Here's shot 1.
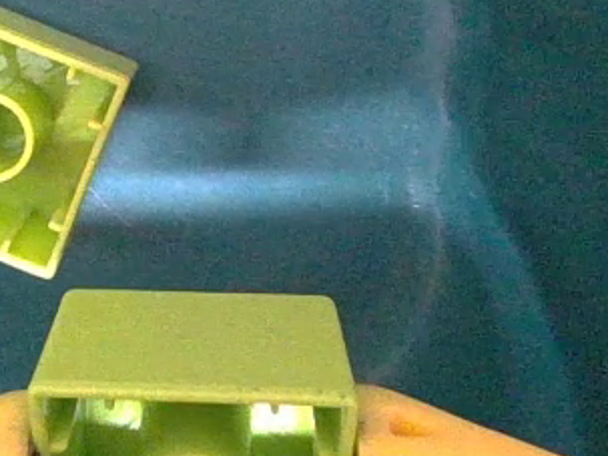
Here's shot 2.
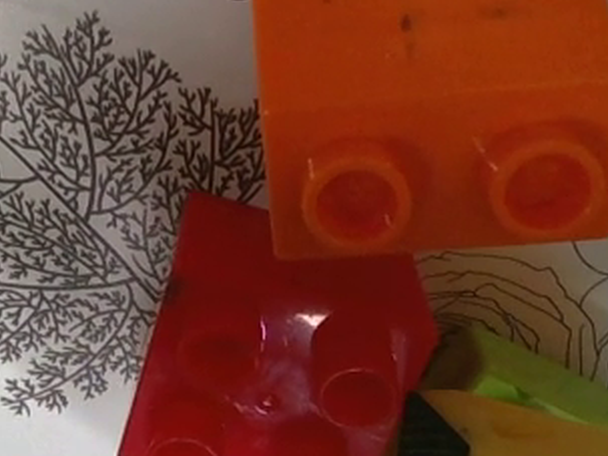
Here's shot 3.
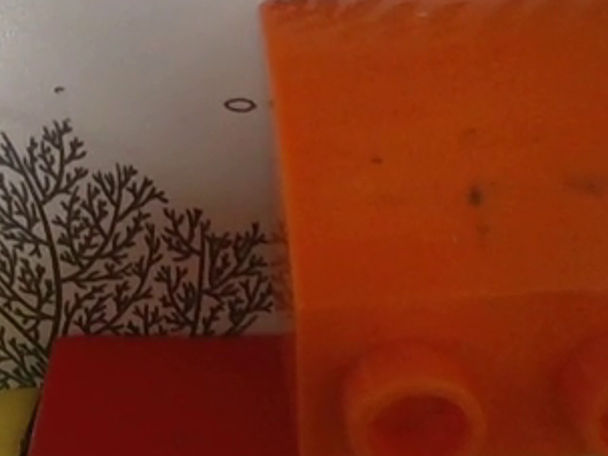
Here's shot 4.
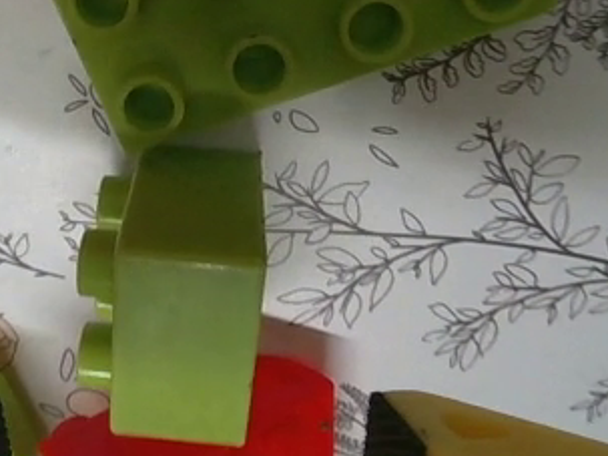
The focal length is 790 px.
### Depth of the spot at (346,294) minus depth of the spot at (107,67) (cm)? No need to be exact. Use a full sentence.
Behind the spot at (107,67), at a greater camera distance, sits the spot at (346,294), by 4 cm.

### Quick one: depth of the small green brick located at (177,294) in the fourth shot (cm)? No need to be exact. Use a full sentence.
The small green brick located at (177,294) in the fourth shot has a depth from the camera of 10 cm.

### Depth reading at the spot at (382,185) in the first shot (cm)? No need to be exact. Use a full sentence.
The spot at (382,185) in the first shot has a depth from the camera of 14 cm.

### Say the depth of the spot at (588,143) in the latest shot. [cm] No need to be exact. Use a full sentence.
Seen from the camera, the spot at (588,143) in the latest shot lies at a depth of 13 cm.

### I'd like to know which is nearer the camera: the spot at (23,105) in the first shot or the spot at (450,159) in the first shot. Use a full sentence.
Comparing the spot at (23,105) in the first shot with the spot at (450,159) in the first shot, the nearer to the camera is the spot at (23,105) in the first shot.

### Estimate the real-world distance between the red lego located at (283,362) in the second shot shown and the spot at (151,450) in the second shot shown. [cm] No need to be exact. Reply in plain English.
Straight-line distance, the red lego located at (283,362) in the second shot shown to the spot at (151,450) in the second shot shown: 2 cm.

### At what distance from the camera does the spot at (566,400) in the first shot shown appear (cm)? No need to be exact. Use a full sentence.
The distance between the lens and the spot at (566,400) in the first shot shown is 11 cm.

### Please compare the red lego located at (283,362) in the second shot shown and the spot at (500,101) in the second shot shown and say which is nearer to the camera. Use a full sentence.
Of the red lego located at (283,362) in the second shot shown and the spot at (500,101) in the second shot shown, the shallower in depth is the spot at (500,101) in the second shot shown.

